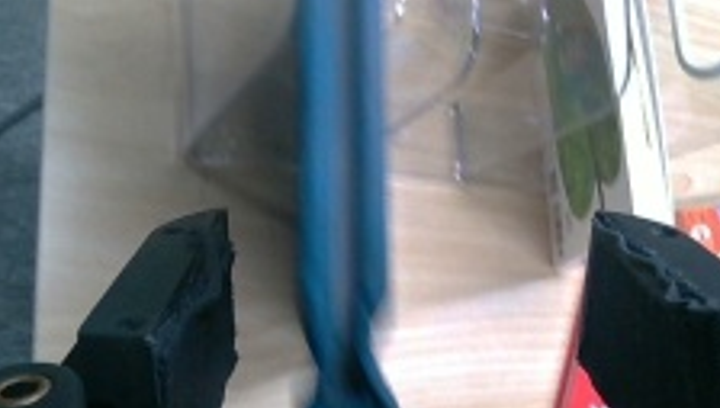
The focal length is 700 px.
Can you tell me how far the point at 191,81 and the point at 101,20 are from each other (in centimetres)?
4.9

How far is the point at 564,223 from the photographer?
39.4 centimetres

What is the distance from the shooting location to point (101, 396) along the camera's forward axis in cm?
7.3

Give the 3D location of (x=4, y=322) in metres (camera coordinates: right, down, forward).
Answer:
(-0.447, 0.150, 0.855)

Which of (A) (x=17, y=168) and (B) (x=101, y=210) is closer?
(B) (x=101, y=210)

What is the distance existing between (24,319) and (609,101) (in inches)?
31.39

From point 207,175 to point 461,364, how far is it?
16.8 centimetres

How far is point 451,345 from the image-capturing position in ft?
1.231

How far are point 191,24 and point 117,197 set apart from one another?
0.309ft

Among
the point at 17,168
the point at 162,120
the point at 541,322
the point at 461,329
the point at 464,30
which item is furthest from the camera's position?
the point at 17,168

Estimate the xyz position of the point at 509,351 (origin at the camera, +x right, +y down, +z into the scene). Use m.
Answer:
(0.084, 0.084, 0.391)

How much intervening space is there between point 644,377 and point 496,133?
0.302 m

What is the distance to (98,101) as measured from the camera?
0.318 m

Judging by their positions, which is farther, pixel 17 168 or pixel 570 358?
pixel 17 168

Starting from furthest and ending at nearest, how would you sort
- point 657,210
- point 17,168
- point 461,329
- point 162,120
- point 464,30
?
point 17,168 → point 461,329 → point 162,120 → point 657,210 → point 464,30

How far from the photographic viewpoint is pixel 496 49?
420 mm

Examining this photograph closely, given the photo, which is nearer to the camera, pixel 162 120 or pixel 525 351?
pixel 162 120

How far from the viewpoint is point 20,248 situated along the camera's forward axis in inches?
34.81

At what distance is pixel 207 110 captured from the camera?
1.102ft

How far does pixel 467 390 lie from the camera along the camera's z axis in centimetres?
37.3

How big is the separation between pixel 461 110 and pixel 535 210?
77 mm

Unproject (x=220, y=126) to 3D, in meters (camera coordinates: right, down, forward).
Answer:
(-0.067, -0.037, 0.337)

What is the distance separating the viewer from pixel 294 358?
33.2 centimetres
